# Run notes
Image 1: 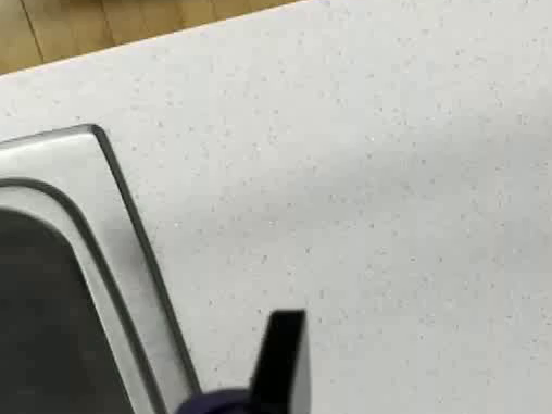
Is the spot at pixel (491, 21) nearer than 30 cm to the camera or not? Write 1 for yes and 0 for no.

0

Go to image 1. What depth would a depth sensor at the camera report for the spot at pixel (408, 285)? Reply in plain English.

It's 59.8 cm away.

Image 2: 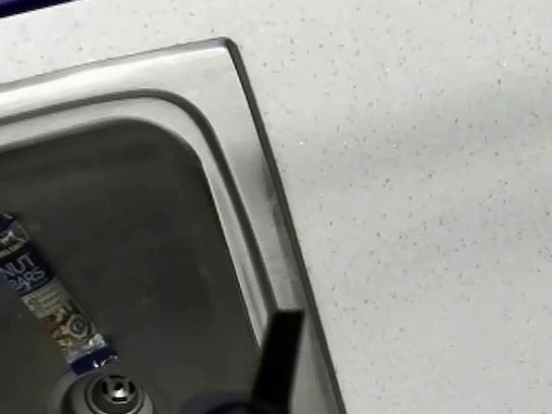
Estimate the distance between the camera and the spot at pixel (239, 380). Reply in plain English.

Roughly 75.9 cm.

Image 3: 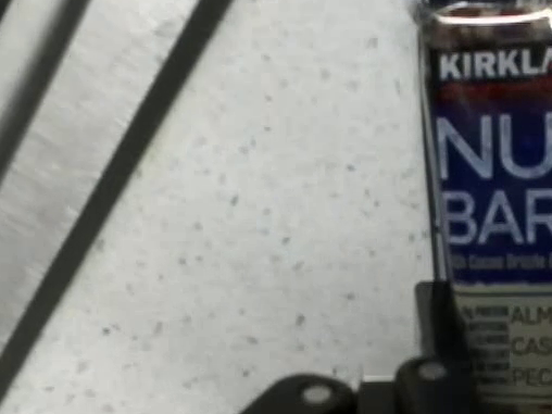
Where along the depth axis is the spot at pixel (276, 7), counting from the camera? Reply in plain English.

Estimated at 20.1 cm.

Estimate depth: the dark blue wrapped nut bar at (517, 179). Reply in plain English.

14.1 cm.

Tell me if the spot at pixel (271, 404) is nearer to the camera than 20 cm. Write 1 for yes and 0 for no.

1

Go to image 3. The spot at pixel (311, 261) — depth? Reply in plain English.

Its depth is about 20.9 cm.

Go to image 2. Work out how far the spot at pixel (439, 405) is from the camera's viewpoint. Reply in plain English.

It's about 62.5 cm away.

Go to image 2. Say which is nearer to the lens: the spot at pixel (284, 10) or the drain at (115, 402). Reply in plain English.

The nearer one is the spot at pixel (284, 10).

